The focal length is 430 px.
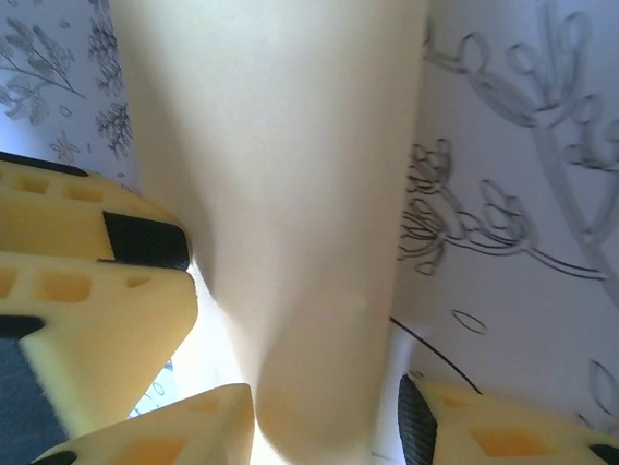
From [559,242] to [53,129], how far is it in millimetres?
157

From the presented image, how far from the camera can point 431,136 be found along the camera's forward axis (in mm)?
74

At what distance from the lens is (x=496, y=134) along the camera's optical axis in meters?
0.07

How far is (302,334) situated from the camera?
4.17 inches

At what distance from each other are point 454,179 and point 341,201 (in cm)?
2.3

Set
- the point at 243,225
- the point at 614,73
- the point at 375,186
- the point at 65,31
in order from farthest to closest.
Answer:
the point at 65,31 → the point at 243,225 → the point at 375,186 → the point at 614,73

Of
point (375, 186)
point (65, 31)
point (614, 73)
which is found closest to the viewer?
point (614, 73)

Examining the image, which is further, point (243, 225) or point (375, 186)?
point (243, 225)

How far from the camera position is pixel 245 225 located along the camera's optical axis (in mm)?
105

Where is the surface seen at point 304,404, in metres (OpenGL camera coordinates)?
(-0.001, -0.046, -0.114)

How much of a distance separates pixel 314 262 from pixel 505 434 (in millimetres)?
50

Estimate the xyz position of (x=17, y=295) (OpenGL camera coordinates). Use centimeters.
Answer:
(-5.3, -1.1, -7.9)

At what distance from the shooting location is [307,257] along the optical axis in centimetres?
9.7

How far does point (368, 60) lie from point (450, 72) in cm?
1.4

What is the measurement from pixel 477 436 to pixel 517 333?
2.0 centimetres

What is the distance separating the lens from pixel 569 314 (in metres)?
0.07

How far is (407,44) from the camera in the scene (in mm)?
70

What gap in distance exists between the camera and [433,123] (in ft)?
0.24

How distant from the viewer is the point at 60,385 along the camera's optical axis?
7.5cm

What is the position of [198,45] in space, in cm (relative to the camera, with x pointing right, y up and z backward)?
(-2.4, 4.1, -9.4)

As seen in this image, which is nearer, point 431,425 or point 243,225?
point 431,425

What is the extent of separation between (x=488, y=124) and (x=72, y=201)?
101 millimetres

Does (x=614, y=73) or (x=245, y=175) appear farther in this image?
(x=245, y=175)
